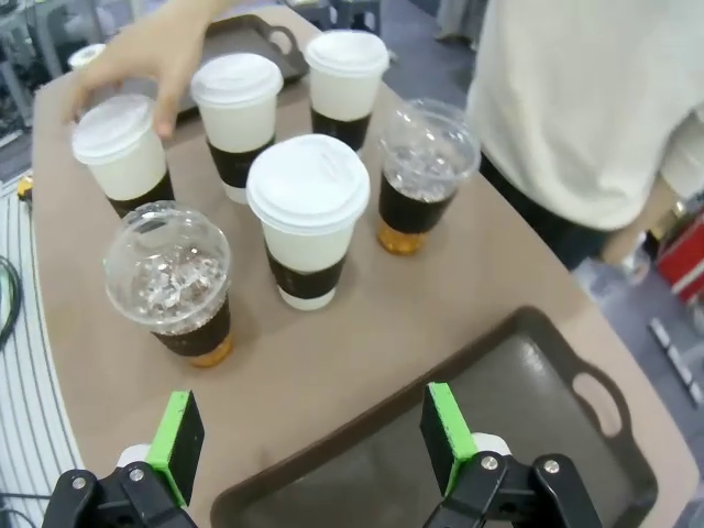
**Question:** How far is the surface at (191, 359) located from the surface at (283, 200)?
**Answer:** 17.2 cm

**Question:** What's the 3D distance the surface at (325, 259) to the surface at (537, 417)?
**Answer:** 26.9 cm

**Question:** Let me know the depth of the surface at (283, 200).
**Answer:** 26.1 cm

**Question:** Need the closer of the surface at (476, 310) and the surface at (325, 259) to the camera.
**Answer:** the surface at (325, 259)

